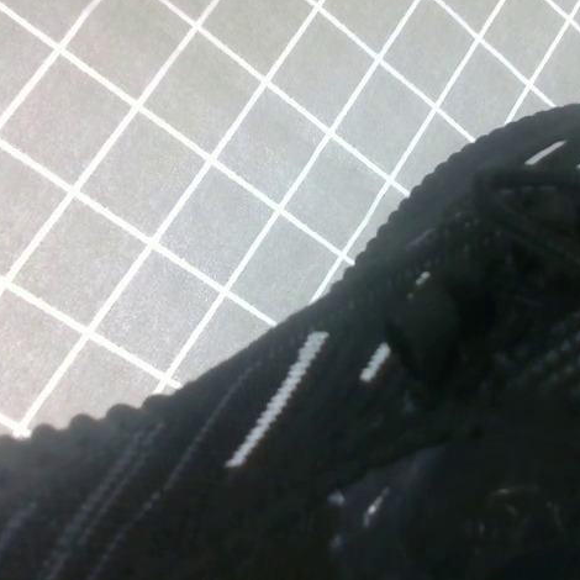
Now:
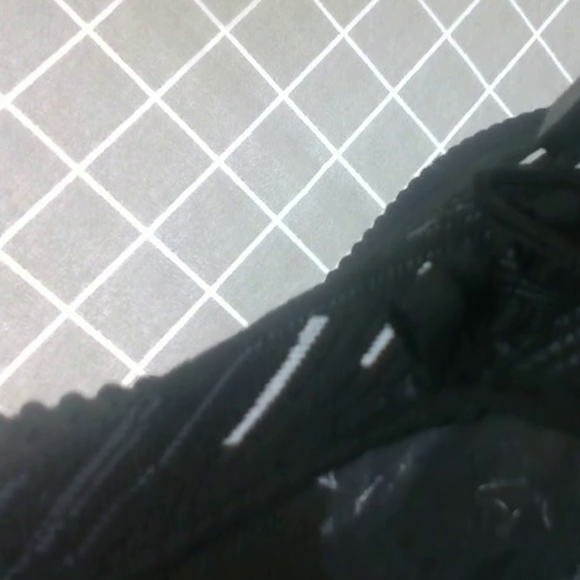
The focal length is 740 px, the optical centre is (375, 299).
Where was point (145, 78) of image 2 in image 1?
[124, 88]
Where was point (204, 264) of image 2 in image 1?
[213, 265]
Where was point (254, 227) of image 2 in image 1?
[258, 220]
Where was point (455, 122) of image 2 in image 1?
[448, 77]
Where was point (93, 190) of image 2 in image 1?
[91, 209]
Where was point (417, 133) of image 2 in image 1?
[409, 97]
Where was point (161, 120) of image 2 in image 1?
[147, 127]
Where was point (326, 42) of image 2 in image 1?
[301, 19]
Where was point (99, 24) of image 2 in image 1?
[70, 41]
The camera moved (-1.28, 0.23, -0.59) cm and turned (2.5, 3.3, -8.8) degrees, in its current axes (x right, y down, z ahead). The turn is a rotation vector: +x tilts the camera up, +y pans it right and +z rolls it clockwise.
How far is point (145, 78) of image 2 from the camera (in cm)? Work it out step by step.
Same point in image 1: (124, 88)
Lens distortion: small
Without the rotation = (124, 88) rotated by (-2.5, -3.3, 8.8) degrees = (113, 79)
Parallax in x = 113 - 145 = -32 px
Pixels from centre = 113 - 375 = -262 px
Depth = (focal length * move right - pixels from centre * move ahead) / parallax = (740 * (-1.28) - (-262) * (-0.59)) / (-32) = (-947.2 - 154.58) / (-32) = -1101.78 / (-32) = 34.4 cm
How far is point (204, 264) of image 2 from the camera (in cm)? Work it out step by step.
Same point in image 1: (213, 265)
Lens distortion: small
Without the rotation = (213, 265) rotated by (-2.5, -3.3, 8.8) degrees = (173, 269)
Parallax in x = 173 - 204 = -31 px
Pixels from centre = 173 - 375 = -202 px
Depth = (focal length * move right - pixels from centre * move ahead) / parallax = (740 * (-1.28) - (-202) * (-0.59)) / (-31) = (-947.2 - 119.18) / (-31) = -1066.38 / (-31) = 34.4 cm
